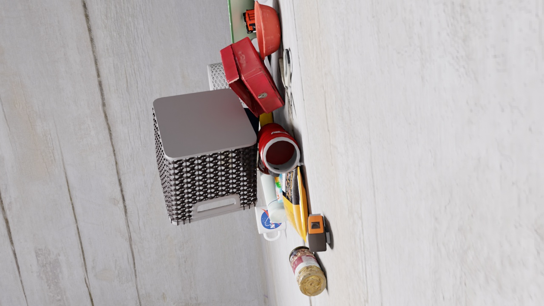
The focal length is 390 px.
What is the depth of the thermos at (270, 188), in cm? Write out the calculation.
Edges: (261, 162), (275, 223)
Actual span across the view ≈ 18.7 cm
Span in pixels = √((275 - 261)² + (223 - 162)²) = 63 px
Distance = focal length × actual span / span in pixels = 390 × 18.7 / 63 = 115.8 cm
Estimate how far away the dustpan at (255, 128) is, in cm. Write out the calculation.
Edges: (243, 103), (256, 171)
Actual span across the view ≈ 21.8 cm
Span in pixels = √((256 - 243)² + (171 - 103)²) = 69 px
Distance = focal length × actual span / span in pixels = 390 × 21.8 / 69 = 123.2 cm
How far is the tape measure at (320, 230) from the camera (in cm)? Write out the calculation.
Edges: (317, 214), (320, 251)
Actual span across the view ≈ 6.6 cm
Span in pixels = √((320 - 317)² + (251 - 214)²) = 37 px
Distance = focal length × actual span / span in pixels = 390 × 6.6 / 37 = 69.6 cm
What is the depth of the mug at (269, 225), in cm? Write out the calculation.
Edges: (255, 207), (286, 229)
Actual span across the view ≈ 12.7 cm
Span in pixels = √((286 - 255)² + (229 - 207)²) = 38 px
Distance = focal length × actual span / span in pixels = 390 × 12.7 / 38 = 130.3 cm
